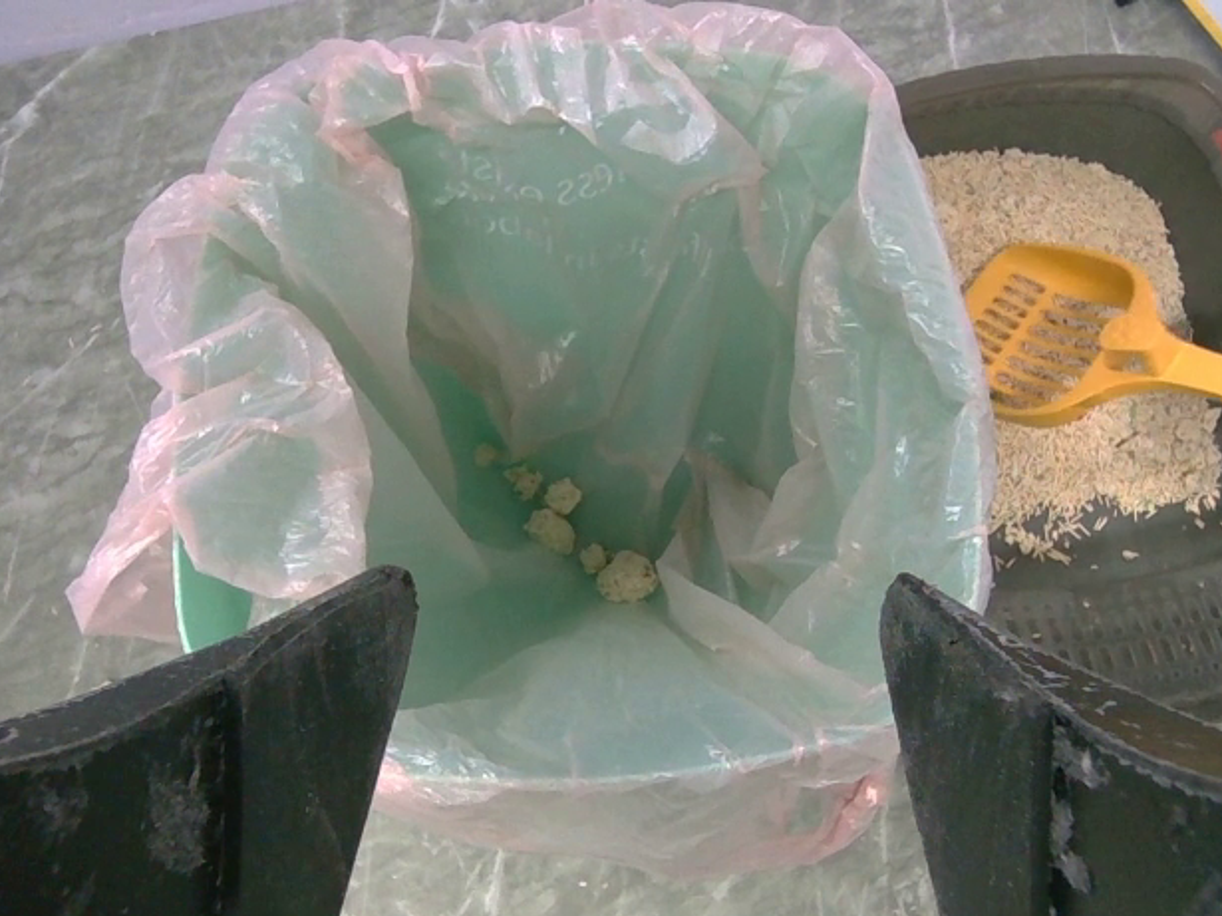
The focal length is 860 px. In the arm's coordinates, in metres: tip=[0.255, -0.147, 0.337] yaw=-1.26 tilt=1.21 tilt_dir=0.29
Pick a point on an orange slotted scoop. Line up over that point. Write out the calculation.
Orange slotted scoop: at (1079, 346)
Where the gripper would land: (631, 664)
Error right in the picture ≈ 0.228 m
Error up in the picture ≈ 0.178 m
Picture right, in the arm's axes = (cos(yaw), sin(yaw)) = (cos(-1.26), sin(-1.26)) = (0.306, -0.952)
Picture up, in the arm's axes = (-sin(yaw), cos(yaw)) = (0.952, 0.306)
Move = error right × picture right + error up × picture up = 0.228 × (0.306, -0.952) + 0.178 × (0.952, 0.306) = (0.239, -0.163) m
New position = tip + move = (0.255, -0.147) + (0.239, -0.163) = (0.494, -0.310) m
Length of the move = √(0.239² + (-0.163)²) = 0.289 m
Already lined up (within 0.02 m)? 0.289 ≥ 0.02, so no
